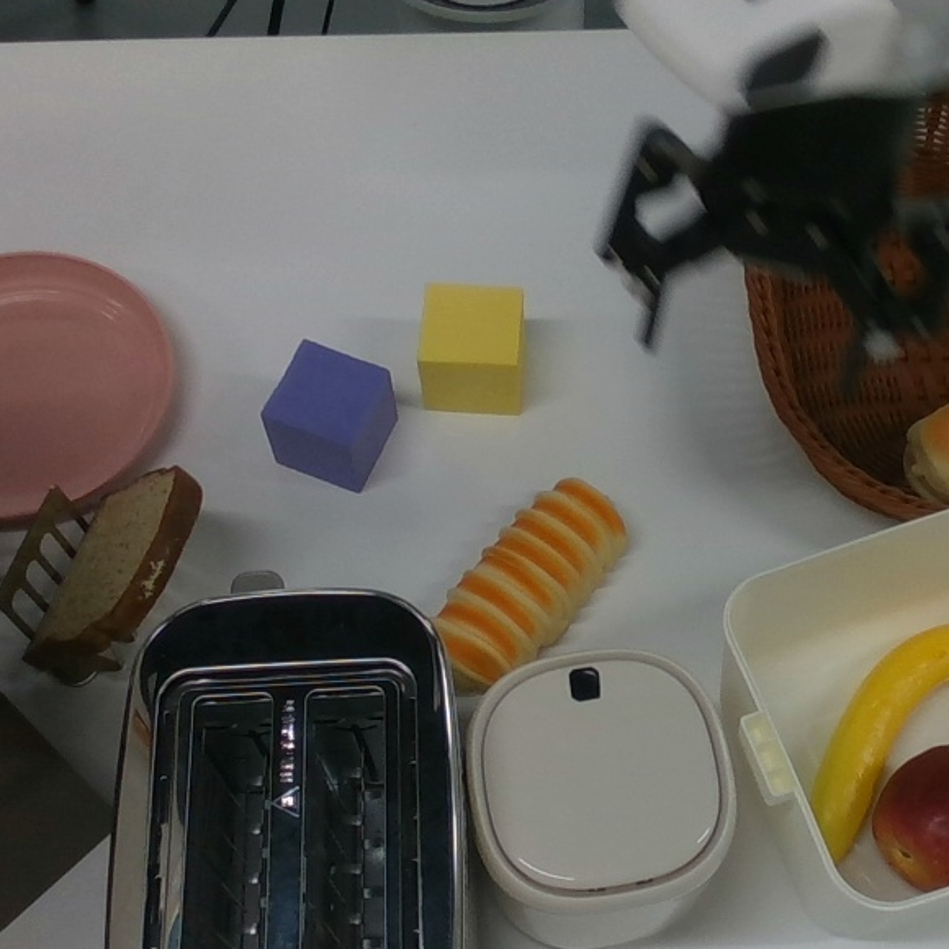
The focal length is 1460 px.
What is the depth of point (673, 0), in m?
0.489
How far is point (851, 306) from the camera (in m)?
0.617
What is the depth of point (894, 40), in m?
0.500
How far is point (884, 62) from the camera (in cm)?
50.7
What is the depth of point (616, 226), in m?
0.617
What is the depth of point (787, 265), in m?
0.615
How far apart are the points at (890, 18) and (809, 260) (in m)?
0.133
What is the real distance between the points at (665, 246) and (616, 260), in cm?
2.6
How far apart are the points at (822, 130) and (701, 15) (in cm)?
7.5
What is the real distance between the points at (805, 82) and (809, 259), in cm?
11.6
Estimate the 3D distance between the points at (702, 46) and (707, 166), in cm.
11.1
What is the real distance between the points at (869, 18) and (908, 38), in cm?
2.0
